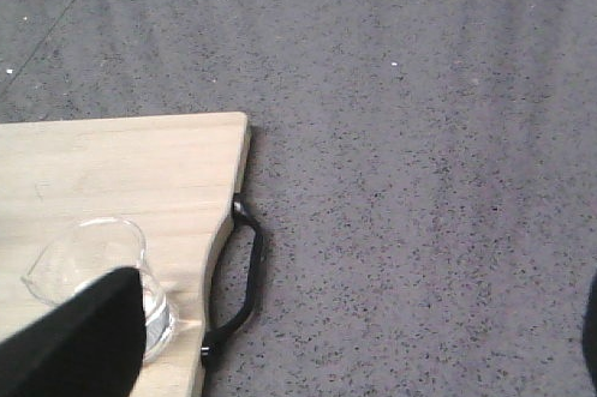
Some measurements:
Relative to where the gripper currently aims, the black loop handle seen at (218,336) lies 0.078 metres to the left and 0.123 metres down.
Looking down the gripper's axis, the fingertips are behind the black loop handle seen at (218,336) by 0.148 metres.
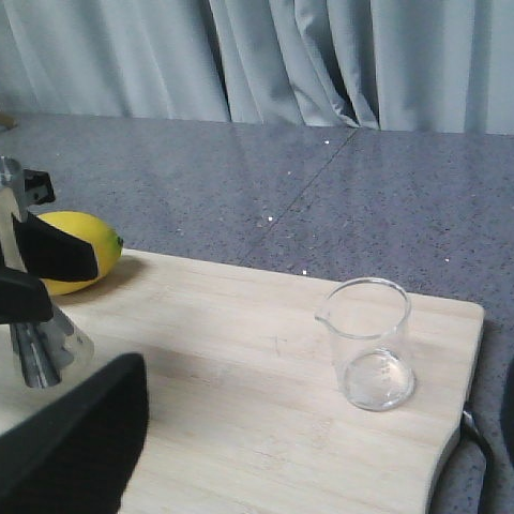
Looking down the gripper's axis, the fingertips are behind the lemon seen at (84,225) by 0.289 metres.
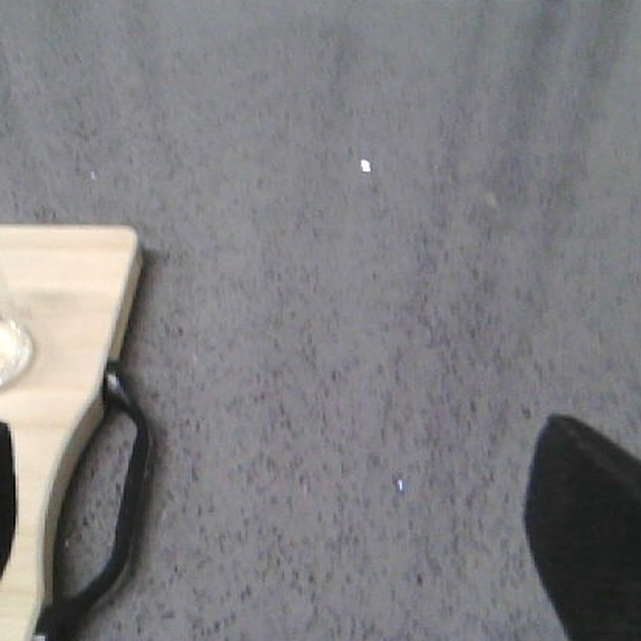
Looking down the gripper's axis, the fingertips are behind the black loop handle seen at (57,618) by 0.077 metres.
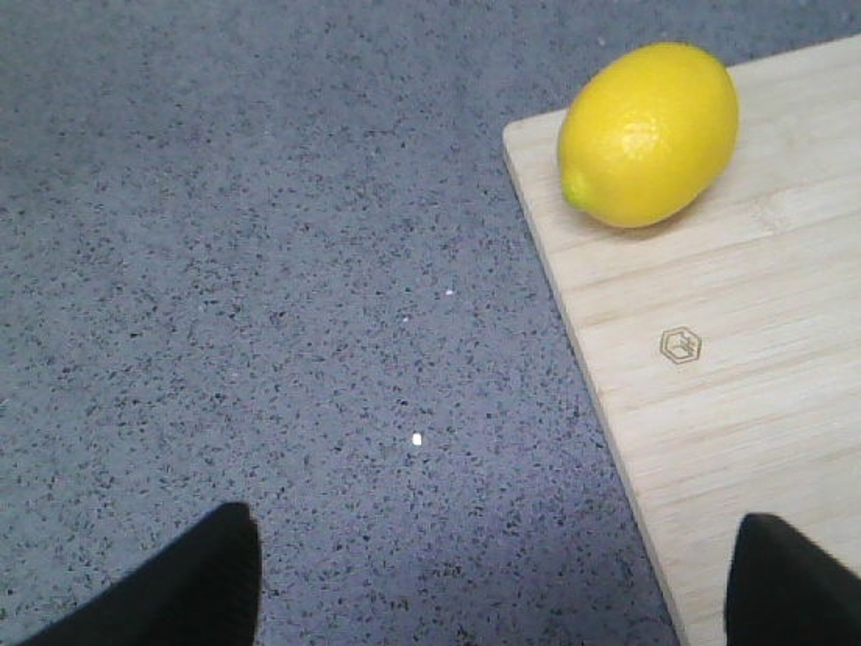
Looking down the gripper's axis, the fingertips are behind the lemon seen at (649,131) by 0.207 metres.
